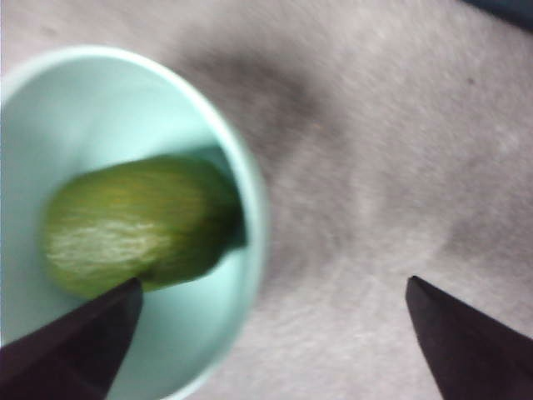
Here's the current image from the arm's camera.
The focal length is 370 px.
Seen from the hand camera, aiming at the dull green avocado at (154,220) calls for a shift up.
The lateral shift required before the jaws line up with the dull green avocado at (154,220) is 1.5 inches to the left.
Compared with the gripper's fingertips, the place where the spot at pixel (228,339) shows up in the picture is lower.
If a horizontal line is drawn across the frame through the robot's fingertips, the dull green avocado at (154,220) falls above it.
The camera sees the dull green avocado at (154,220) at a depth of 4.7 inches.
